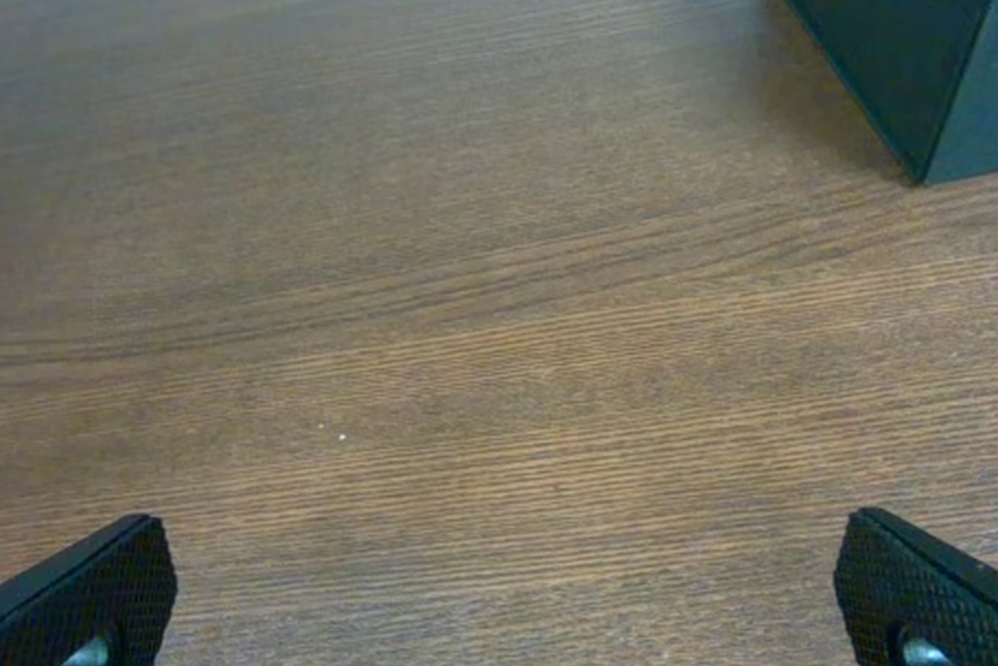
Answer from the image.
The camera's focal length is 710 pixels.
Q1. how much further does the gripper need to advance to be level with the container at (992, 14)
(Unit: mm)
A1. 160

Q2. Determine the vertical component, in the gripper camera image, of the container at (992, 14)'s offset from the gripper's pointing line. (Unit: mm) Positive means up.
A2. +56

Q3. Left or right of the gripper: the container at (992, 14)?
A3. right

